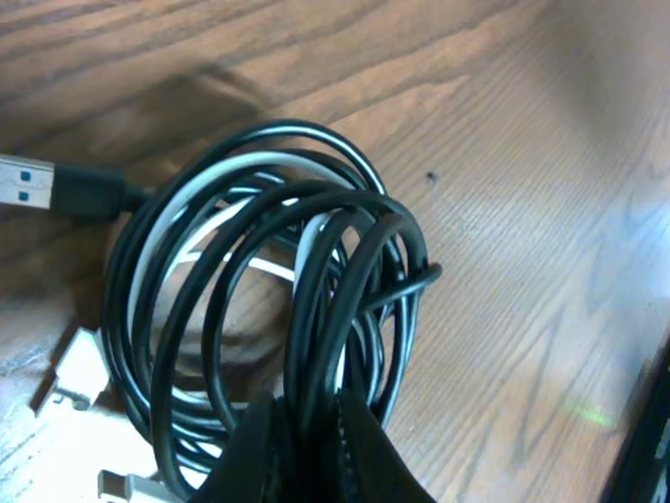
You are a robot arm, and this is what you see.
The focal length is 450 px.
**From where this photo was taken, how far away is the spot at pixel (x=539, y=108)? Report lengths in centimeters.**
29.6 cm.

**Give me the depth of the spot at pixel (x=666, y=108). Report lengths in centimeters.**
47.6 cm.

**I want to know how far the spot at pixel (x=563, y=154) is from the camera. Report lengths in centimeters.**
32.1 cm.

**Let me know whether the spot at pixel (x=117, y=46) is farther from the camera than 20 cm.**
No.

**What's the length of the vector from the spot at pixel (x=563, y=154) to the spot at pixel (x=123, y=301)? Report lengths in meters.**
0.306 m.

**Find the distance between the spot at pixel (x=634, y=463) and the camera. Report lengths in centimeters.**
42.5 cm.

